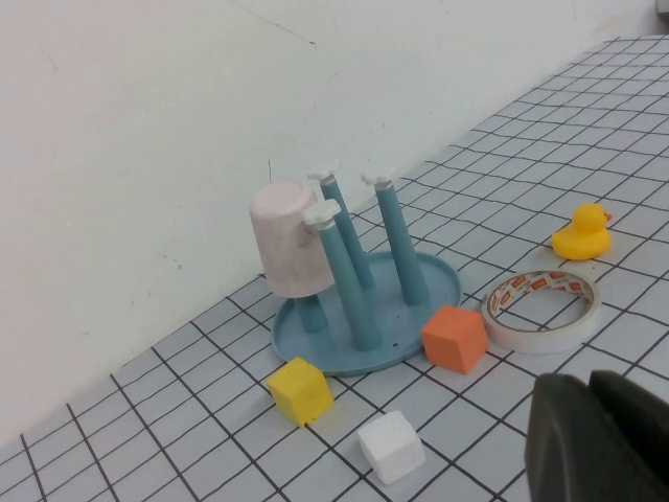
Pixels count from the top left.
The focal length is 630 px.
**Which object has the greater depth, the point at (x=404, y=204) or the point at (x=605, y=61)?**
point at (x=605, y=61)

